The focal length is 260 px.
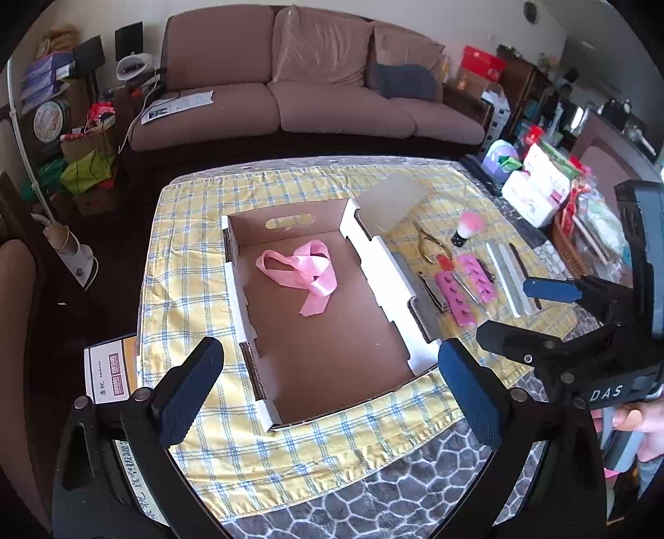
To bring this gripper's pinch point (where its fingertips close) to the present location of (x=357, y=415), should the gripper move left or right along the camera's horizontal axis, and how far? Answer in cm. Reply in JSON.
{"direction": "right", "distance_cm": 2.8}

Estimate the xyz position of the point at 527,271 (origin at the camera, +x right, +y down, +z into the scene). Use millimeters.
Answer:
(422, 9, 430)

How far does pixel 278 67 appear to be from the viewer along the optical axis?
1026mm

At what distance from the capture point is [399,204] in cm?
41.7

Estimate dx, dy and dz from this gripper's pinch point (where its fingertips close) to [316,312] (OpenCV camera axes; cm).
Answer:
(-1.7, 1.8, 16.8)

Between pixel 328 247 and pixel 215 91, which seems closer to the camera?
pixel 328 247

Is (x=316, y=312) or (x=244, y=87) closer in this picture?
(x=316, y=312)

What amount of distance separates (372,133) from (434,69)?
3.165ft

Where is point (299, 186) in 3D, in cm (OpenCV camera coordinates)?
(-5.6, -14.9, 45.5)

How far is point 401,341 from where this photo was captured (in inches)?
11.46

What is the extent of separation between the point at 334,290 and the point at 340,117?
87.3 cm

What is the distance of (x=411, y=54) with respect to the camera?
1.146 metres

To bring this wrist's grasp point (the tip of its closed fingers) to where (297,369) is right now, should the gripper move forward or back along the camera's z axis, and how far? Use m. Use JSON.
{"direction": "forward", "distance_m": 0.125}

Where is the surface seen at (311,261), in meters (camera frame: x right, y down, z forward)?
(-0.024, -0.008, 0.321)

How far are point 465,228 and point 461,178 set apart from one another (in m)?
0.307

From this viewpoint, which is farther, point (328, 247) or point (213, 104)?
point (213, 104)

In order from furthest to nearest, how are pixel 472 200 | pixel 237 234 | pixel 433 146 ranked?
pixel 433 146 > pixel 472 200 > pixel 237 234

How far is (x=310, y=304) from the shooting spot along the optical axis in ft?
0.999

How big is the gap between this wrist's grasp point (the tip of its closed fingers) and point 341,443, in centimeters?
16.4

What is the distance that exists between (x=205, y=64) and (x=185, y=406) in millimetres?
1536

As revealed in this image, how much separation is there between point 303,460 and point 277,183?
44.0 centimetres

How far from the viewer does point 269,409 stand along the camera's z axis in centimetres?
17.9

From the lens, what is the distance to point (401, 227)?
433mm

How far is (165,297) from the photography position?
0.279 metres

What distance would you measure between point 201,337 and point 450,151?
149.8 centimetres

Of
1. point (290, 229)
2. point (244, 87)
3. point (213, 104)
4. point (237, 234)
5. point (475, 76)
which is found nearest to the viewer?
point (237, 234)

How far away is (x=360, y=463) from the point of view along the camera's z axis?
0.656ft
